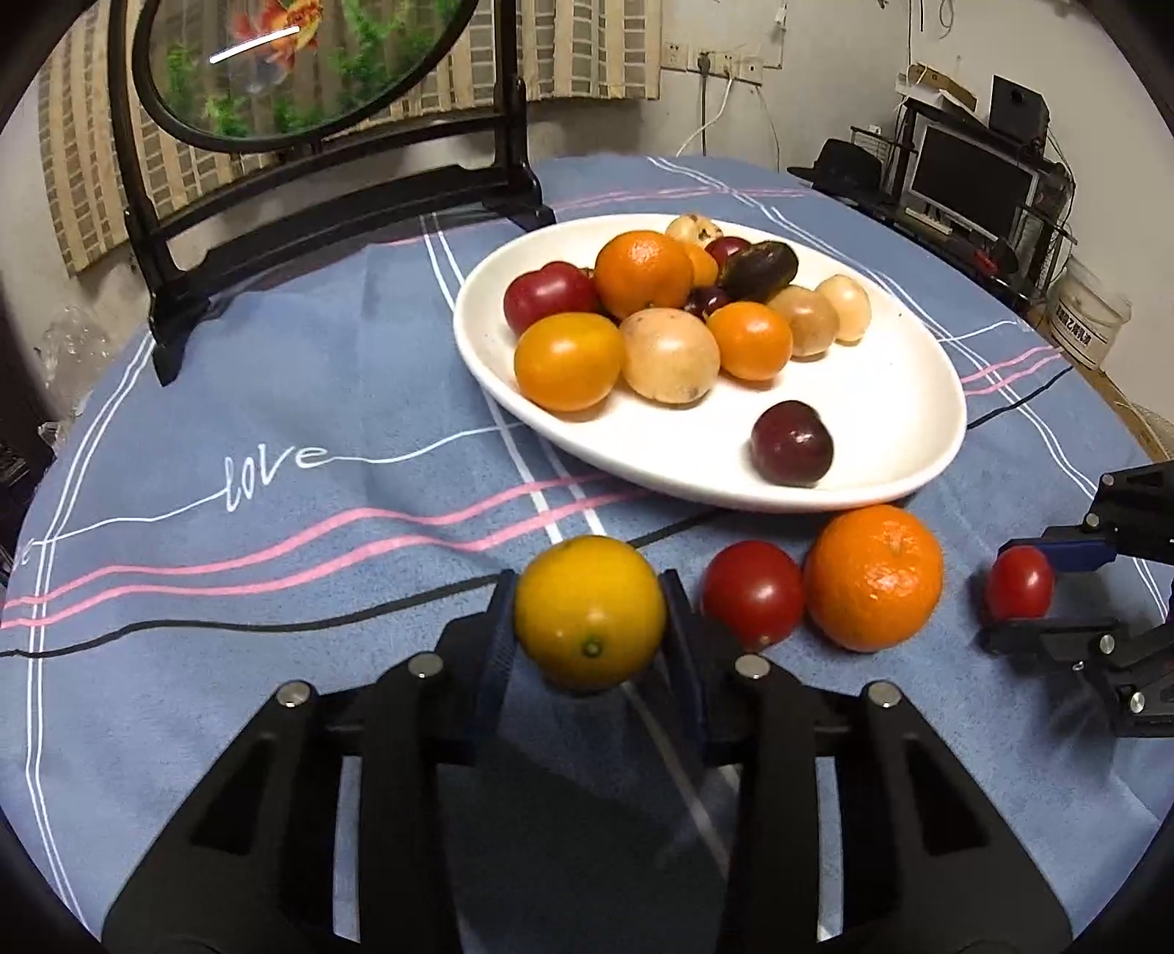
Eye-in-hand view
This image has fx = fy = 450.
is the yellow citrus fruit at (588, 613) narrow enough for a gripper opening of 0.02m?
no

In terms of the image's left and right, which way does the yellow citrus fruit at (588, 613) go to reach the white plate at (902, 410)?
right

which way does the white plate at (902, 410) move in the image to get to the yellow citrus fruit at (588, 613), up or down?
down

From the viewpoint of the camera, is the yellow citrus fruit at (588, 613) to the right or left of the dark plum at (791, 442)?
left

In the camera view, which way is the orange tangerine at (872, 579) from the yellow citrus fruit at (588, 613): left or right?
right

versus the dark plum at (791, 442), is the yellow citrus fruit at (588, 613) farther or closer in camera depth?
closer

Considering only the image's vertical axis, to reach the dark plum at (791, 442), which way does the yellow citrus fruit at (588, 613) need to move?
up

